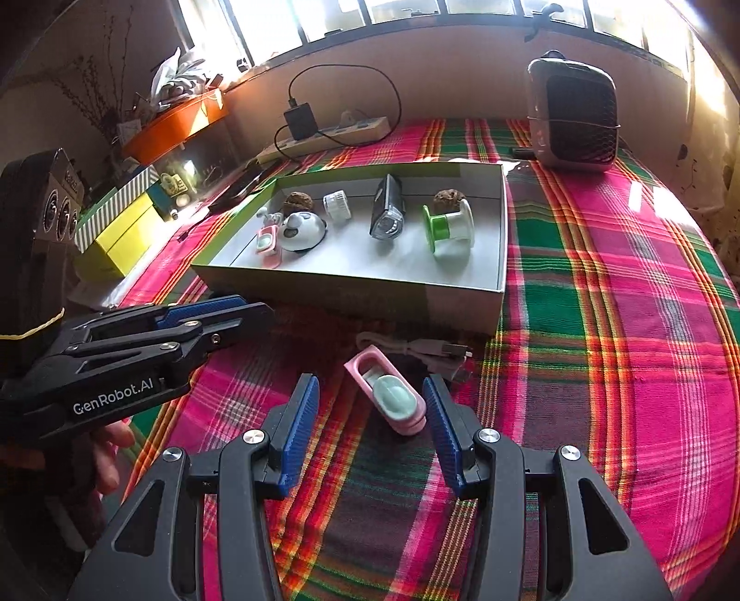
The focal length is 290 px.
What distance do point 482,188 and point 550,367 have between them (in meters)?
0.165

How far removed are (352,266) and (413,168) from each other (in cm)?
10.9

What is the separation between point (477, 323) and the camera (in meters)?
0.140

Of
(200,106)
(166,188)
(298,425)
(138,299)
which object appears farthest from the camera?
(166,188)

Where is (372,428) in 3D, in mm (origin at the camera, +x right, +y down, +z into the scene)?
(2, 58, 130)

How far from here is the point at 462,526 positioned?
0.090m

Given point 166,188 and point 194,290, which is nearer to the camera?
point 194,290

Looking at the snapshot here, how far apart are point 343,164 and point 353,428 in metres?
0.342

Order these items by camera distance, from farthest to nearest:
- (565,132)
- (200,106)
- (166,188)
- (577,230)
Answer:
1. (166,188)
2. (200,106)
3. (565,132)
4. (577,230)

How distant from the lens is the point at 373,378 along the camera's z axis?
12.9 cm

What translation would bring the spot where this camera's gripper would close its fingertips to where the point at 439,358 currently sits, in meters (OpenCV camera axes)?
(0.034, -0.013, 0.006)

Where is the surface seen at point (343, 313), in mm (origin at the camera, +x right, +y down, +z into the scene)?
(-16, 2, 180)

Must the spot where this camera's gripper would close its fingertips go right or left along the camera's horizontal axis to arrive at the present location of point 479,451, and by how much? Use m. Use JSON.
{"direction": "right", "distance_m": 0.032}

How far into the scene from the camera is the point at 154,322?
13.2 centimetres

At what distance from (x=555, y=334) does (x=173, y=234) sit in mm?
542

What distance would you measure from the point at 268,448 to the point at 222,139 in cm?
70.1

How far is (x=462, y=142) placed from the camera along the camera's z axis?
1.098 ft

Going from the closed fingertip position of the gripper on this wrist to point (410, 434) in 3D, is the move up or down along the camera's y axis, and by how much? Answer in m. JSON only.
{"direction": "down", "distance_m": 0.021}

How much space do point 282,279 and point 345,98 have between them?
491mm

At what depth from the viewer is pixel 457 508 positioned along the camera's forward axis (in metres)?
0.095

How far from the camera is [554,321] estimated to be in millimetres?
138

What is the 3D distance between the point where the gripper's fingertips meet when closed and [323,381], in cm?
3.6

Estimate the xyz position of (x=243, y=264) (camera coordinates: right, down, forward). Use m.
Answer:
(-0.117, -0.043, 0.250)

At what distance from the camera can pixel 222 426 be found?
148 millimetres

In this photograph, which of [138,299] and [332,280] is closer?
[332,280]

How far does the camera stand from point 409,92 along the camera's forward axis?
0.414 m
